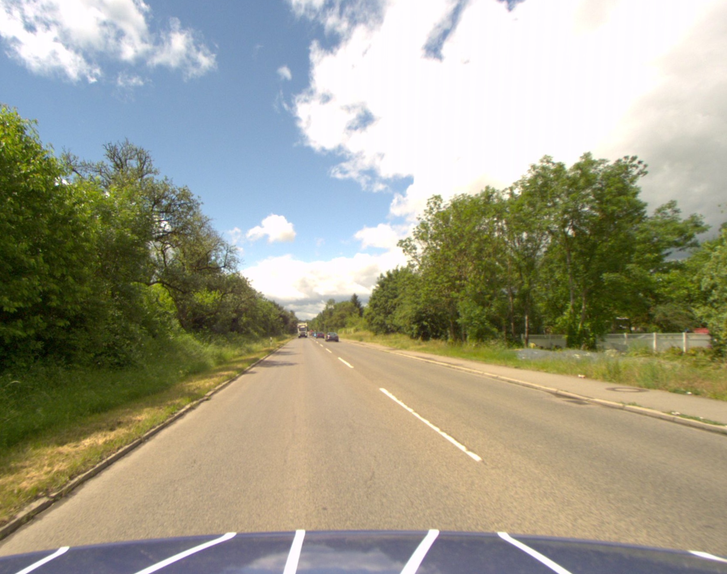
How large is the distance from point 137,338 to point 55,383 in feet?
15.0

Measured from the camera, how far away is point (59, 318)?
960cm

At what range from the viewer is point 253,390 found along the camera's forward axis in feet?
35.3

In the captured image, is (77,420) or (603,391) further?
(603,391)

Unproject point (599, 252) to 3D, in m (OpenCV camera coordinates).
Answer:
(17.51, -2.36, 33.90)

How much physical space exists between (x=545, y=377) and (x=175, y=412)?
11754mm

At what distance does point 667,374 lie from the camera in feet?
35.5

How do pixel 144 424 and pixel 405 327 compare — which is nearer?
pixel 144 424

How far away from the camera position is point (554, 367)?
15324mm

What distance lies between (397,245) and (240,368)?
84.7ft

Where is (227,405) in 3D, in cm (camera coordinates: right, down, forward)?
(-317, 276, 854)

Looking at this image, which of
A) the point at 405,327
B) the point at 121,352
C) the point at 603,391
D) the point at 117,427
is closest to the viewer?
the point at 117,427

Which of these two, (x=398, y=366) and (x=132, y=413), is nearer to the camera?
(x=132, y=413)

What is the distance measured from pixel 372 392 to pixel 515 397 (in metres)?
3.64

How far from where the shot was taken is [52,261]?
8423 millimetres

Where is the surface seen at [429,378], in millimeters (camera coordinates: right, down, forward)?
(2236, 3297, 14333)

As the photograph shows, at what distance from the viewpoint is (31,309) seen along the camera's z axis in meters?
9.43

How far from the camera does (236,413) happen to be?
7.70 meters

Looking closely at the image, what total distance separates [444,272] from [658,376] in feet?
79.0

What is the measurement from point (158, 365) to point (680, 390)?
1503 cm

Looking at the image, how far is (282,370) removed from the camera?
16.5 metres

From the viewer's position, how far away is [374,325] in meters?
64.9

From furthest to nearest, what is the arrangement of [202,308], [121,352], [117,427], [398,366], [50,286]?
[202,308], [398,366], [121,352], [50,286], [117,427]
